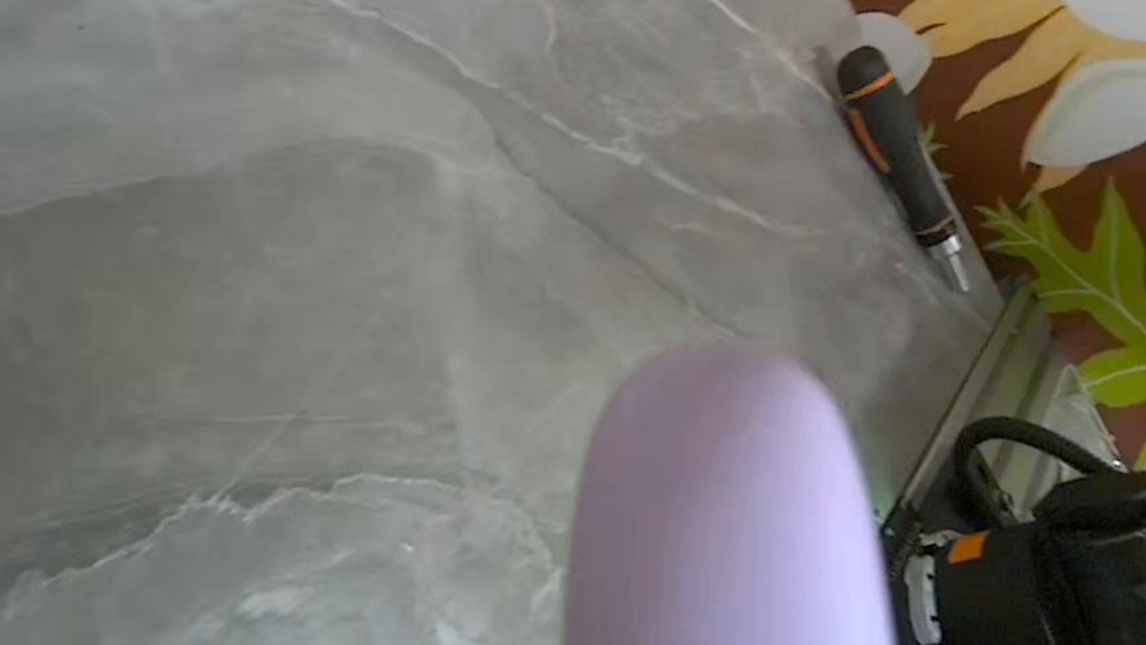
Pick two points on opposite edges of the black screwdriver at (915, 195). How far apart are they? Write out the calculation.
Physical size ≈ 15.5 cm
Endpoints: (853, 50), (956, 290)
Apparent size = √((956 − 853)² + (290 − 50)²) = 261 px
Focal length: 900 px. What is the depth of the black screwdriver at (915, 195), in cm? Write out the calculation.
Distance from the camera = focal length × physical size ÷ apparent size = 900 × 15.5 ÷ 261 = 53.4 cm
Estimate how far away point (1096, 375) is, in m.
0.652
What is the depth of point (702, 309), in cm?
38.3
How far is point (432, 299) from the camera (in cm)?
28.7
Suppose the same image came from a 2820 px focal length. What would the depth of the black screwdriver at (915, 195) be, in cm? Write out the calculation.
Distance from the camera = focal length × physical size ÷ apparent size = 2820 × 15.5 ÷ 261 = 167.5 cm
